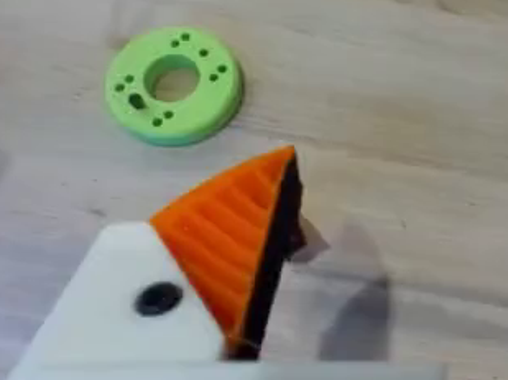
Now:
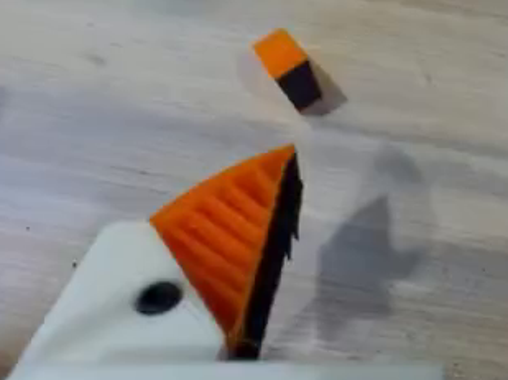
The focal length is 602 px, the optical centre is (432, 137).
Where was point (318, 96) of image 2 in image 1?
[302, 244]
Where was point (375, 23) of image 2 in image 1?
[356, 177]
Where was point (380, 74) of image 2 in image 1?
[360, 223]
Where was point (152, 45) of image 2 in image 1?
[150, 198]
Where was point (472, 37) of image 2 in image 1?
[444, 187]
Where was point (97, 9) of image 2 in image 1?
[102, 166]
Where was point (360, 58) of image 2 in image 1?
[342, 208]
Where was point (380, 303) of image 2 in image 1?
out of view
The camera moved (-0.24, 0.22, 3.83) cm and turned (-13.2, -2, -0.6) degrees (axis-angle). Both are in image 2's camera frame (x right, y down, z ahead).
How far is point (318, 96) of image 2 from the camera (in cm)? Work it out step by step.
In image 1: (302, 244)
Lens distortion: small
Corrected for the turn = (302, 244) rotated by (13.2, 2, 0.6) degrees = (325, 103)
Parallax in x = 325 - 318 = 7 px, too small to triangulate
Depth by eye ≈ 36.1 cm
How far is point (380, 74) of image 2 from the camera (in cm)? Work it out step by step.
In image 1: (360, 223)
Lens distortion: small
Corrected for the turn = (360, 223) rotated by (13.2, 2, 0.6) degrees = (382, 83)
Parallax in y = 83 - 74 = 9 px, too small to triangulate
Depth by eye ≈ 38.2 cm
